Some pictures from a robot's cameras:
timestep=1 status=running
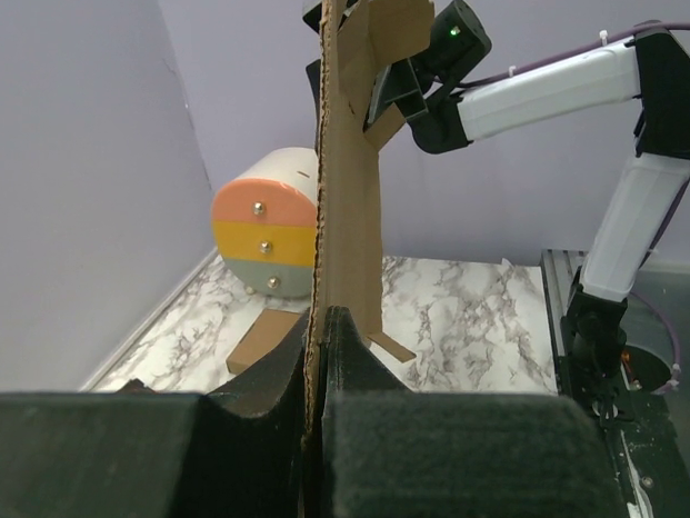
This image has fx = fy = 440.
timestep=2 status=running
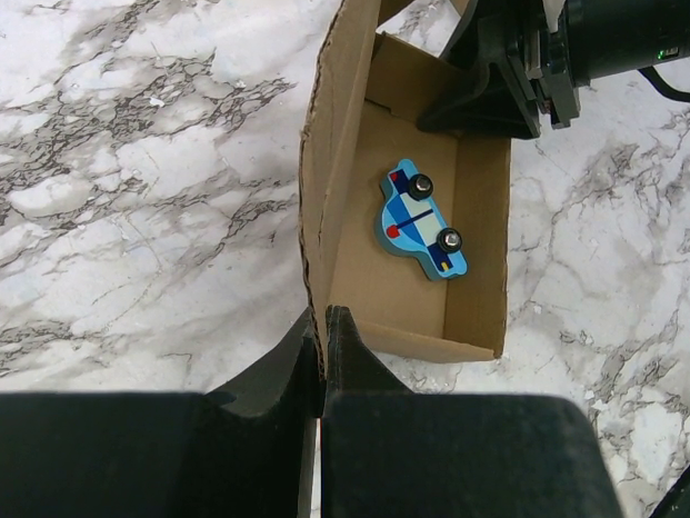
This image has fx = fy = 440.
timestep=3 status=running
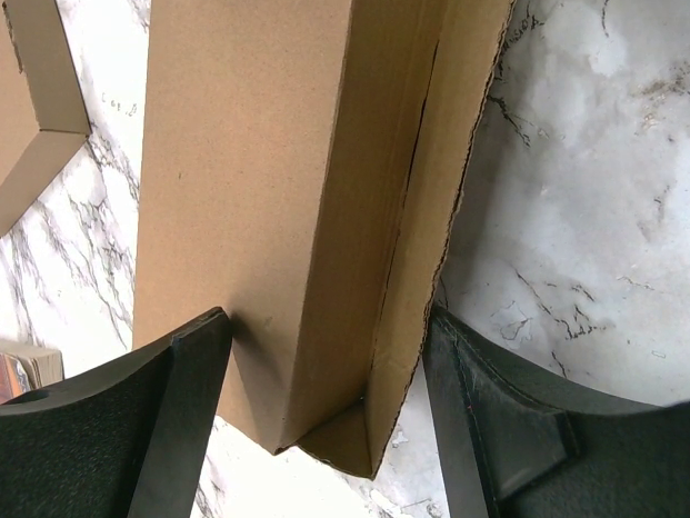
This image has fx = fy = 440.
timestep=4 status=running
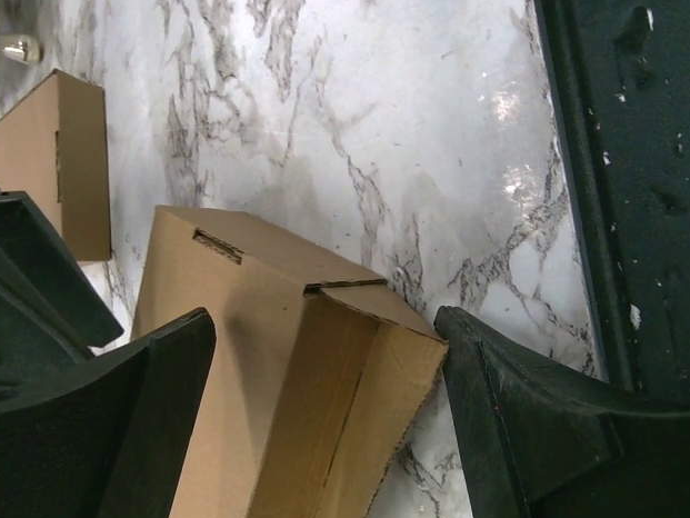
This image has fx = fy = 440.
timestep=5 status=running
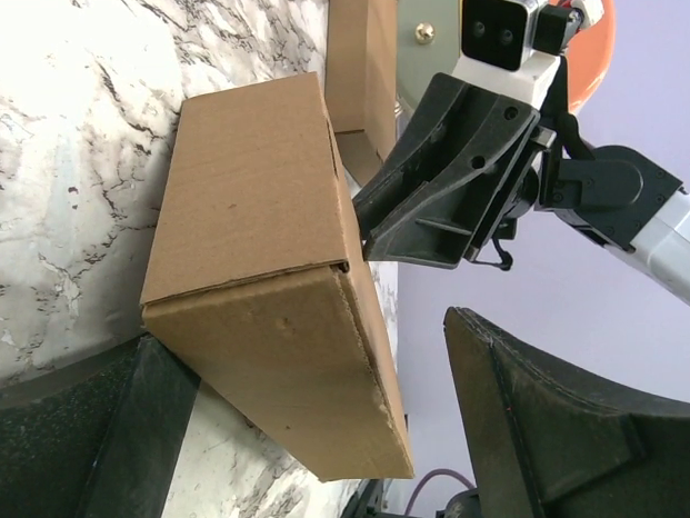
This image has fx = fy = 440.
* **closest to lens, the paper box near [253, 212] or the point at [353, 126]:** the paper box near [253, 212]
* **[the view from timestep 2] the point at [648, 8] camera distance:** 18.9 cm
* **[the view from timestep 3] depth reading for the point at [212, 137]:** 14.5 cm
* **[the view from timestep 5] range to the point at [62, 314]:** 11.0 cm
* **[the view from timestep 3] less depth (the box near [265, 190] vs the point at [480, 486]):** the point at [480, 486]
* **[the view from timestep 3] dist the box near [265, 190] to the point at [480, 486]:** 9.7 cm
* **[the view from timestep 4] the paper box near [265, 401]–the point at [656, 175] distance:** 13.9 cm
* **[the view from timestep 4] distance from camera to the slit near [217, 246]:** 16.3 cm
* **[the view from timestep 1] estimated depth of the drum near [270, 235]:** 75.6 cm
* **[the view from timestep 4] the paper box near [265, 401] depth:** 14.6 cm
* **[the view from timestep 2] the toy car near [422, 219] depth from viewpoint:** 27.8 cm
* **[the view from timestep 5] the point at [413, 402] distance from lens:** 70.2 cm
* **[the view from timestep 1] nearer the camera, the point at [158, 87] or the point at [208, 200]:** the point at [158, 87]
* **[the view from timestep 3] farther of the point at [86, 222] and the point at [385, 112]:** the point at [86, 222]
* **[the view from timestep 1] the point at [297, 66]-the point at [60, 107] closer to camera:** the point at [60, 107]
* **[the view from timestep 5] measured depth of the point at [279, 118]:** 13.9 cm
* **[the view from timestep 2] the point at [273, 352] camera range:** 10.1 cm
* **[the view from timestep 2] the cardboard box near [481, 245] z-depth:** 27.0 cm
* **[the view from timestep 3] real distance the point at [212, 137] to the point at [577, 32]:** 11.7 cm
